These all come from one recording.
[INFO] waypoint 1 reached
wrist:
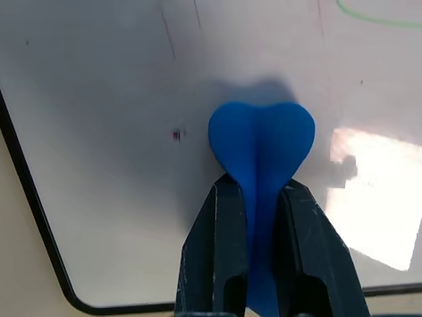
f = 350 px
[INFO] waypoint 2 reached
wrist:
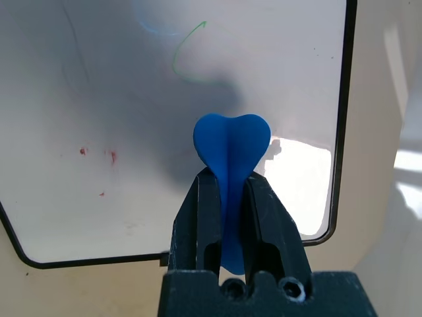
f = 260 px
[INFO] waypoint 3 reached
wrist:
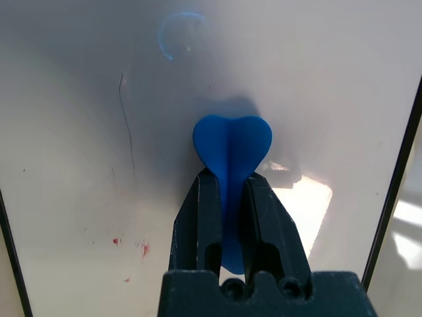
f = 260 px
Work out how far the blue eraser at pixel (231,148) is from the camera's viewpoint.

11.0 centimetres

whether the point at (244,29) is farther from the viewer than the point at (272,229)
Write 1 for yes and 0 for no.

1

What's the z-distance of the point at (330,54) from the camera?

12.0 centimetres

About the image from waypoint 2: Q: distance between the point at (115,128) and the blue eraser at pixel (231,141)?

6.8 centimetres

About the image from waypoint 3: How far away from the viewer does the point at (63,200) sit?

14.3 centimetres

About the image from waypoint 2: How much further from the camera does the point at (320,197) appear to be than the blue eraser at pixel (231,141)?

4.8 centimetres

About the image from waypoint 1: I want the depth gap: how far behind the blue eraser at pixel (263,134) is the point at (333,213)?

2.4 centimetres

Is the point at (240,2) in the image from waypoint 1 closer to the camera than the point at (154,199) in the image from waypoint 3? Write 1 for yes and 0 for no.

1

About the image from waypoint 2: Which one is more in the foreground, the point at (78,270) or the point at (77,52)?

the point at (77,52)

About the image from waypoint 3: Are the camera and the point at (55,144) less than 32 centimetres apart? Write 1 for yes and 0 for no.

1

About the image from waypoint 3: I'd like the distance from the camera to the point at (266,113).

12.9 centimetres

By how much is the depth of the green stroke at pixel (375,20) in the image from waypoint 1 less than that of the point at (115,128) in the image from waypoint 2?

3.5 centimetres

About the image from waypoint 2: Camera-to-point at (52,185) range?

14.9 centimetres

